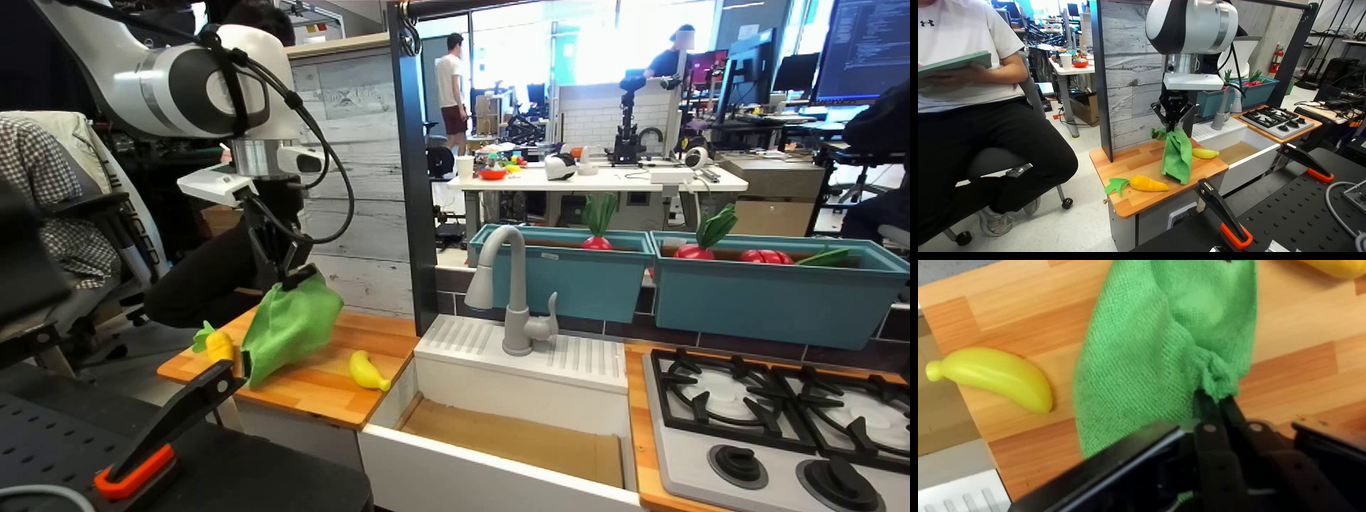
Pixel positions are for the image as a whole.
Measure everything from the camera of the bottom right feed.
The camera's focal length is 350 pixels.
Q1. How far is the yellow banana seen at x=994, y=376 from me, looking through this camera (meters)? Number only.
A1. 0.270

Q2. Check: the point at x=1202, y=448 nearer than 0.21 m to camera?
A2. Yep.

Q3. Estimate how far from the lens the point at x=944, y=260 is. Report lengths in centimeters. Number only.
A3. 81.4

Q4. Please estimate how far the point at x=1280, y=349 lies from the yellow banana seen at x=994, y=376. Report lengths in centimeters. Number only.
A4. 22.8

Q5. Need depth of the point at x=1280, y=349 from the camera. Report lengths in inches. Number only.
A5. 11.0

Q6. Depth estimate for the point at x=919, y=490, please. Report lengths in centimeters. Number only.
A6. 33.6

